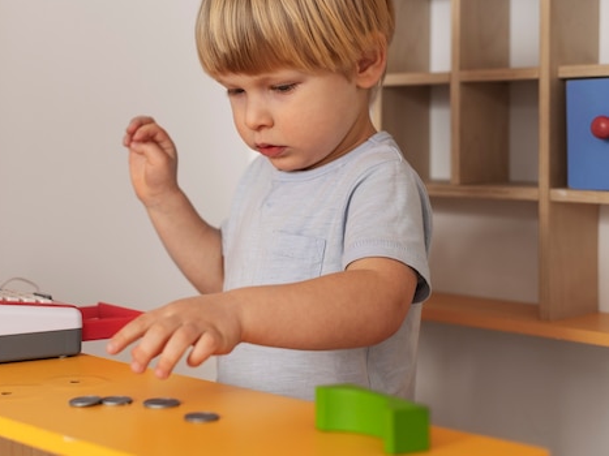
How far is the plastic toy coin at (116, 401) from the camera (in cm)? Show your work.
Edge pixels: (101, 400), (132, 400)
True span ≈ 2.5 cm
Apparent span = 132 - 101 = 31 px
Focal length ≈ 1810 px
Distance = focal length * true span / apparent span = 1810 * 2.5 / 31 = 146.0 cm
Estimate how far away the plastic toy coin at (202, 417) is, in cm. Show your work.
Edge pixels: (184, 417), (220, 417)
True span ≈ 2.7 cm
Apparent span = 220 - 184 = 36 px
Distance = focal length * true span / apparent span = 1810 * 2.7 / 36 = 135.8 cm
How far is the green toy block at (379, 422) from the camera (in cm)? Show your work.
Edge pixels: (314, 403), (430, 436)
True span ≈ 8.6 cm
Apparent span = sqrt((430 - 314)^2 + (436 - 403)^2) = 121 px
Distance = focal length * true span / apparent span = 1810 * 8.6 / 121 = 128.6 cm
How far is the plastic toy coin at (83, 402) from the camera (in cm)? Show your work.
Edge pixels: (68, 402), (101, 400)
True span ≈ 2.6 cm
Apparent span = sqrt((101 - 68)^2 + (402 - 400)^2) = 33 px
Distance = focal length * true span / apparent span = 1810 * 2.6 / 33 = 142.6 cm
